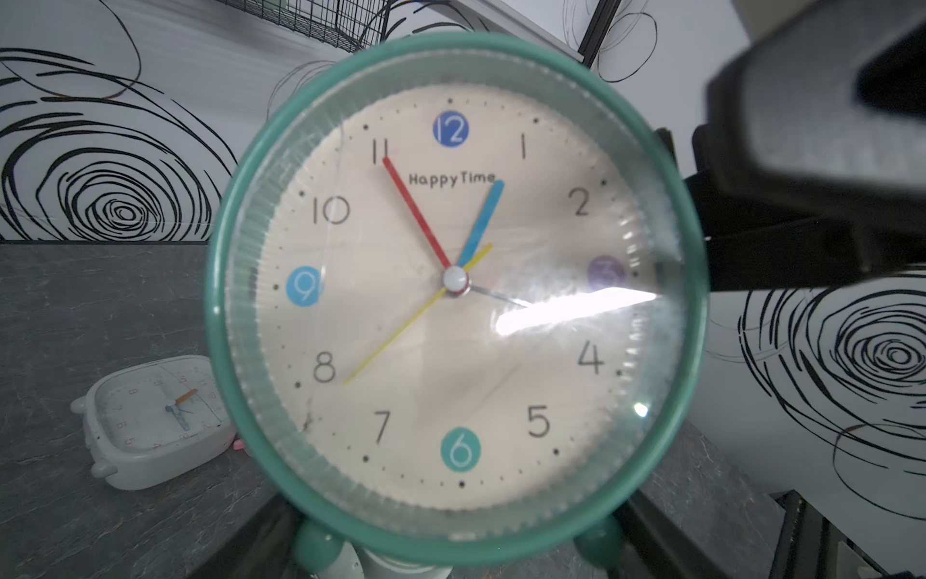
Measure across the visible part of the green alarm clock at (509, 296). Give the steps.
Real size ~ 12.9 cm
Edge pixels: (207, 308), (708, 289)
Size in the image = sqrt((708 - 207)**2 + (308 - 289)**2) = 501 px
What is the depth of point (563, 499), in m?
0.078
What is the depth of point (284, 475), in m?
0.075
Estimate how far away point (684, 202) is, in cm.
8.4
